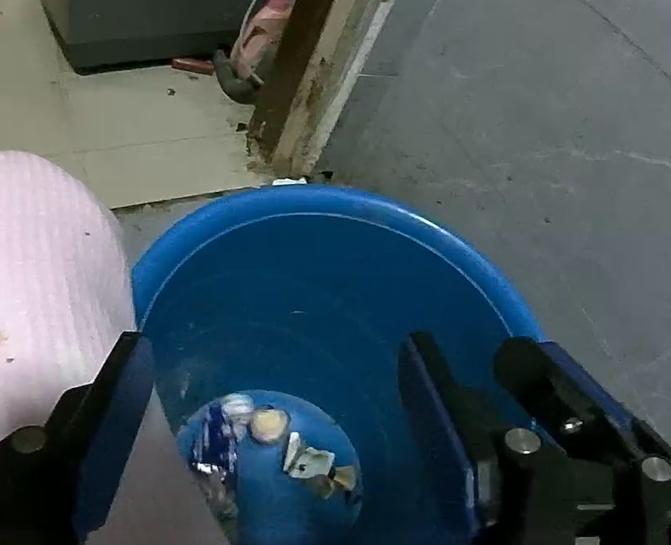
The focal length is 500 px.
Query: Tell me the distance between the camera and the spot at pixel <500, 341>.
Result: 0.332 m or so.
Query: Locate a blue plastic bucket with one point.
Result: <334, 253>
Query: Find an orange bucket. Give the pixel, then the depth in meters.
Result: This photo doesn't show any orange bucket.
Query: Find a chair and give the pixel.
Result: I can't see the chair here.
